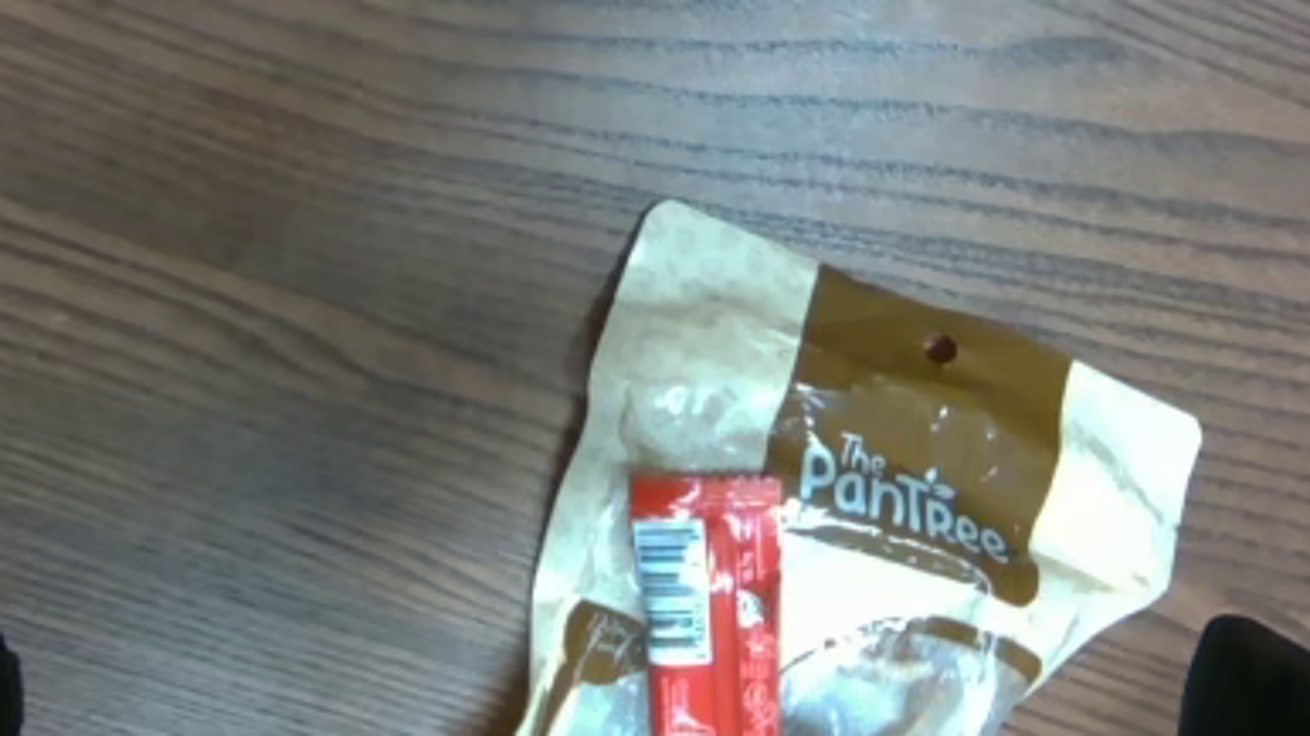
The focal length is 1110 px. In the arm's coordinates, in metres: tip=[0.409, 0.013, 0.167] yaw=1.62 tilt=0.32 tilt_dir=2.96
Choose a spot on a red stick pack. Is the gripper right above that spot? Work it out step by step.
Red stick pack: at (704, 517)
Where the gripper would land: (527, 330)
Gap right in the image ≈ 0.038 m
Gap up in the image ≈ -0.037 m
Image right, in the arm's axes = (cos(yaw), sin(yaw)) = (cos(1.62), sin(1.62)) = (-0.049, 0.999)
Image up, in the arm's axes = (-sin(yaw), cos(yaw)) = (-0.999, -0.049)
Move = gap right × image right + gap up × image up = 0.038 × (-0.049, 0.999) + (-0.037) × (-0.999, -0.049) = (0.035, 0.040) m
Target = tip + move = (0.409, 0.013) + (0.035, 0.040) = (0.444, 0.053) m
Length of the move = √(0.035² + 0.040²) = 0.053 m
Lined up (within 0.02 m)? 0.053 ≥ 0.02, so no
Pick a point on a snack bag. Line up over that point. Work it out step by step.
Snack bag: at (975, 466)
Where the gripper would land: (527, 330)
Gap right in the image ≈ 0.104 m
Gap up in the image ≈ -0.029 m
Image right, in the arm's axes = (cos(yaw), sin(yaw)) = (cos(1.62), sin(1.62)) = (-0.049, 0.999)
Image up, in the arm's axes = (-sin(yaw), cos(yaw)) = (-0.999, -0.049)
Move = gap right × image right + gap up × image up = 0.104 × (-0.049, 0.999) + (-0.029) × (-0.999, -0.049) = (0.024, 0.105) m
Target = tip + move = (0.409, 0.013) + (0.024, 0.105) = (0.433, 0.118) m
Length of the move = √(0.024² + 0.105²) = 0.108 m
Lined up before moving (within 0.02 m)? 0.108 ≥ 0.02, so no
